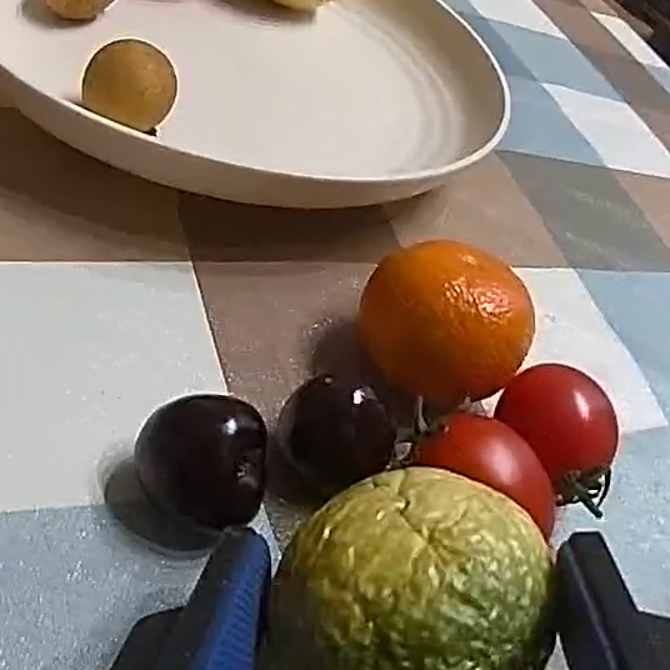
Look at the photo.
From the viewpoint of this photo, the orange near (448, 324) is 16.9 centimeters away.
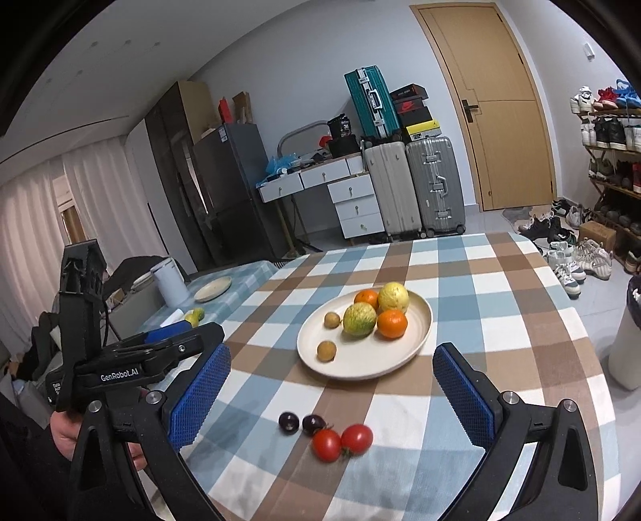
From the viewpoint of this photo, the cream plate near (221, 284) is 103.6 centimeters away.
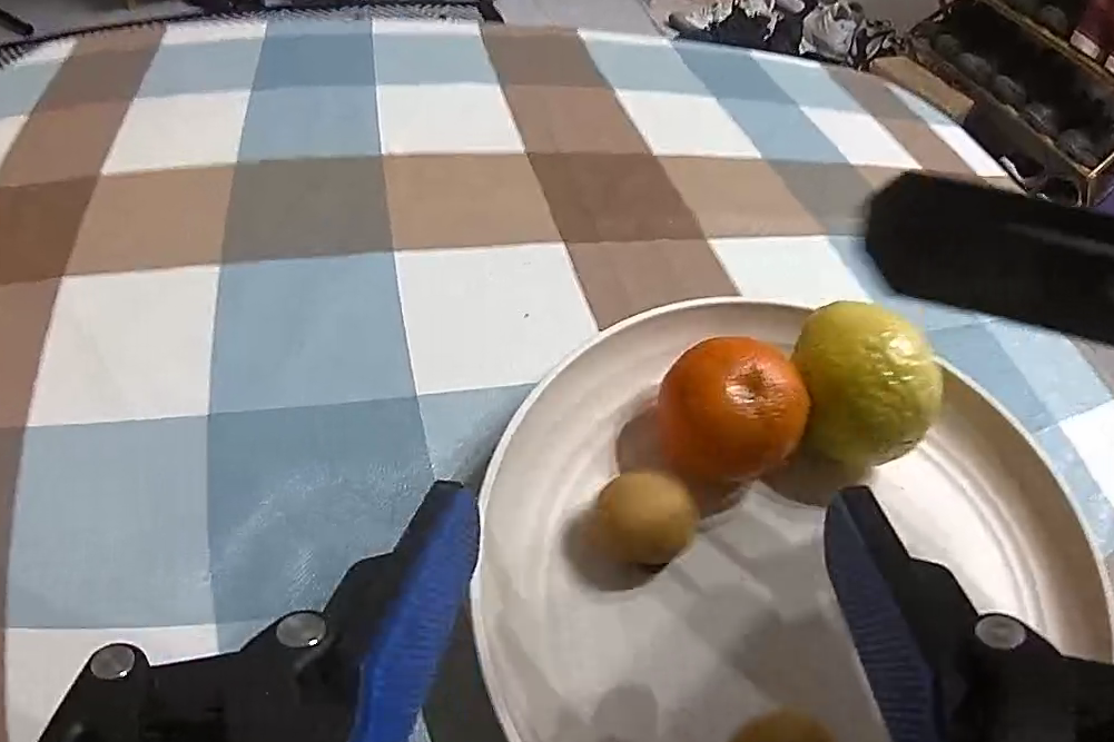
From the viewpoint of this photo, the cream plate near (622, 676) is 15.2 centimeters away.
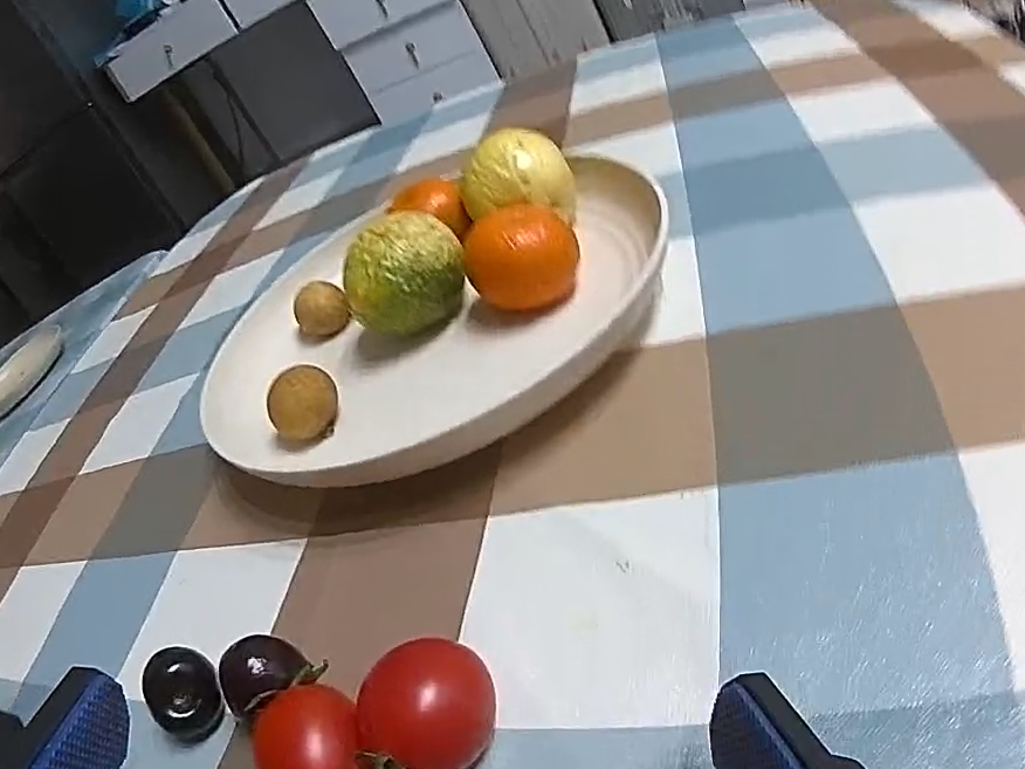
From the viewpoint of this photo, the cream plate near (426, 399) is 25.7 centimeters away.
